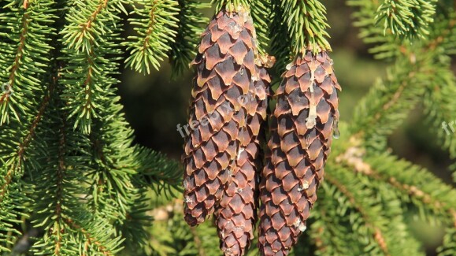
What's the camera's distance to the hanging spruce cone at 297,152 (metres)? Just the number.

0.520

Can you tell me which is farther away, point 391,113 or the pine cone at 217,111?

point 391,113

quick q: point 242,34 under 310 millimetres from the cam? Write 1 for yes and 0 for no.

0

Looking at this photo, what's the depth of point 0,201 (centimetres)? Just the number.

52.5

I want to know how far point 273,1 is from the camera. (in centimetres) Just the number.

55.5

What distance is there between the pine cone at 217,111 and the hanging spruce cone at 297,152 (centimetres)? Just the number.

5.3

